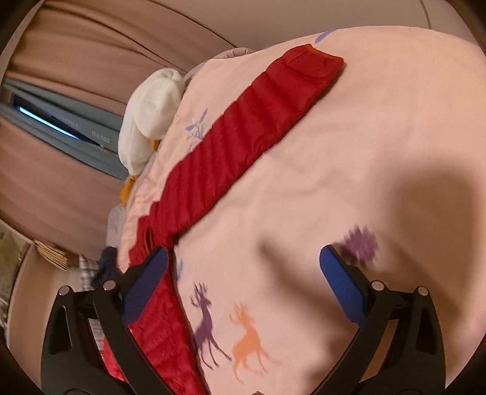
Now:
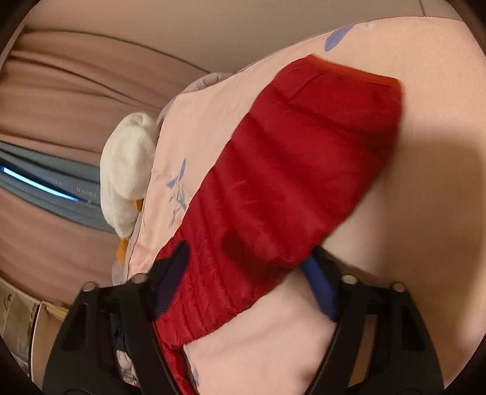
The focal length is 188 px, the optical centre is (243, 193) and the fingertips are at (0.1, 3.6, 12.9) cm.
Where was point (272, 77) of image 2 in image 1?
[283, 53]
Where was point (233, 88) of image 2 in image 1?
[256, 59]
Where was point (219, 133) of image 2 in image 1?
[241, 85]
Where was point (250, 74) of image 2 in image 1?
[270, 51]
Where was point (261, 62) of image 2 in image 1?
[279, 44]
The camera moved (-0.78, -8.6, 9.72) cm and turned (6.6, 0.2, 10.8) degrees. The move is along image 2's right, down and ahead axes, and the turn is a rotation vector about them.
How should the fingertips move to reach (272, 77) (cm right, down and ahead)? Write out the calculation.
Match in image 1: (283, 53)
Lens distortion: noticeable, but triangulation still works here
Corrected for the turn = (283, 53) rotated by (-6.6, -0.2, -10.8) degrees = (256, 80)
Parallax in x = 256 - 272 = -16 px
Pixels from centre = 256 - 243 = 13 px
Depth = (focal length · move right - pixels from centre · move ahead) / parallax = (188 · (-0.78) - 13 · 9.72) / (-16) = (-146.64 - 126.36) / (-16) = -273 / (-16) = 17.1 cm
Right of the camera ≈ 3.0 cm
Down from the camera ≈ -12.4 cm
Offset = (right, down, depth) - fingertips = (3.0, -12.4, 17.1) - (0.1, 3.6, 12.9) = (2.9, -16.0, 4.2) cm
Is that point where the fingertips would close? no
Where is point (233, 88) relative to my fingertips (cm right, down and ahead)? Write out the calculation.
Match in image 1: (256, 59)
Lens distortion: too large to triangulate
Estimated depth ≈ 26.9 cm
Right of the camera ≈ -1.7 cm
Down from the camera ≈ -17.1 cm
Offset = (right, down, depth) - fingertips = (-1.7, -17.1, 26.9) - (0.1, 3.6, 12.9) = (-1.8, -20.7, 14.0) cm
Is that point where the fingertips would close? no
